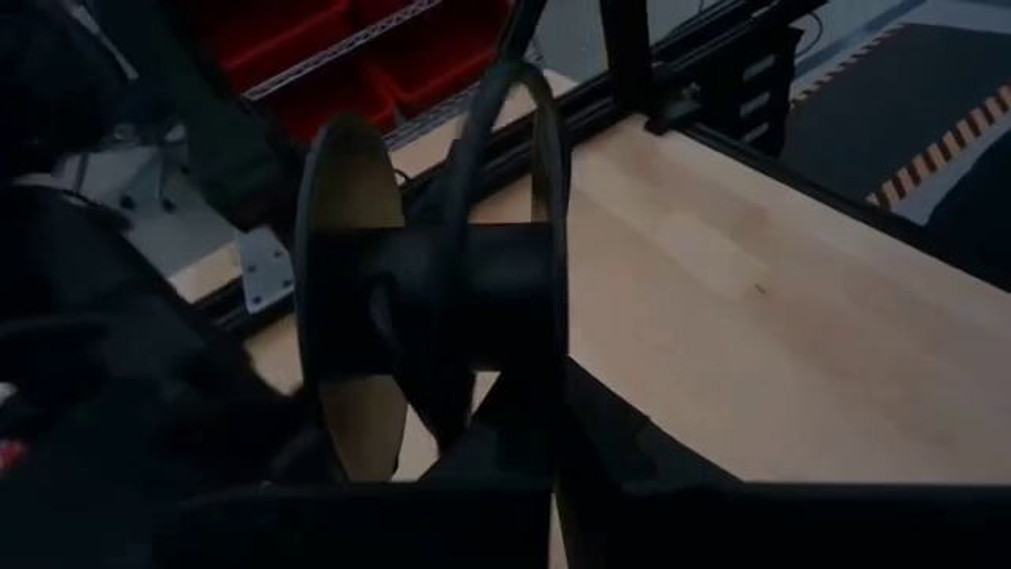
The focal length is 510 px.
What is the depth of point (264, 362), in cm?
45.0
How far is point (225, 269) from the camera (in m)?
0.569
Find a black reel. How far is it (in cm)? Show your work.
Position in the image: (433, 297)
Edges: (296, 271), (566, 271)
Size in the image = 566 - 296 = 270 px
Real size ≈ 5.2 cm
Depth = focal length × real size / size in the image = 510 × 5.2 / 270 = 9.8 cm
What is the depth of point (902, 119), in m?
1.487
